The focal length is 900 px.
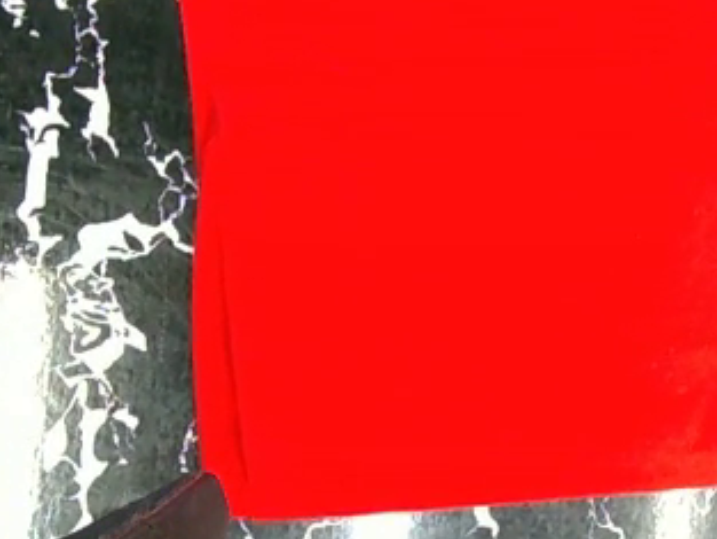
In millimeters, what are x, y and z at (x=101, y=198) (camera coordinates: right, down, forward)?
(-79, -21, 299)

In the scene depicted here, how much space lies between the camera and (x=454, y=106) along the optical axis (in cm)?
31.6

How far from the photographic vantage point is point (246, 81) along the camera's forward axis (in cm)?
30.5

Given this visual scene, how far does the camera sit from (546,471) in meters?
0.318

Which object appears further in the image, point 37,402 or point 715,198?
point 715,198

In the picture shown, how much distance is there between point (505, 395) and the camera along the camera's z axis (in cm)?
31.6

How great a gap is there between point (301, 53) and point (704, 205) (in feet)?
0.514

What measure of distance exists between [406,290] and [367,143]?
51 millimetres

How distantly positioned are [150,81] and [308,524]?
153 millimetres

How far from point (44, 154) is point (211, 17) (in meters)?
0.067

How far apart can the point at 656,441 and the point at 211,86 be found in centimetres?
20.2

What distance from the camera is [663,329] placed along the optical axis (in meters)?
0.327

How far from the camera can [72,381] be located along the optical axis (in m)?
0.296

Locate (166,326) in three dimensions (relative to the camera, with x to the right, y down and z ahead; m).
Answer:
(-0.061, 0.019, 0.301)

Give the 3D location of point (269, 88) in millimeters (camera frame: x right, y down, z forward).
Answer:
(-28, -58, 306)

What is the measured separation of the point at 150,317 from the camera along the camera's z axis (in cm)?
30.0

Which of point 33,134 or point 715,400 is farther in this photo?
point 715,400

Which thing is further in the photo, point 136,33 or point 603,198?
point 603,198

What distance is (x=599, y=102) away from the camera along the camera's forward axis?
0.325 meters

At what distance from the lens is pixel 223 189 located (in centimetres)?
30.2

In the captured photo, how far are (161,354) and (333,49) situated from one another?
11.5 centimetres
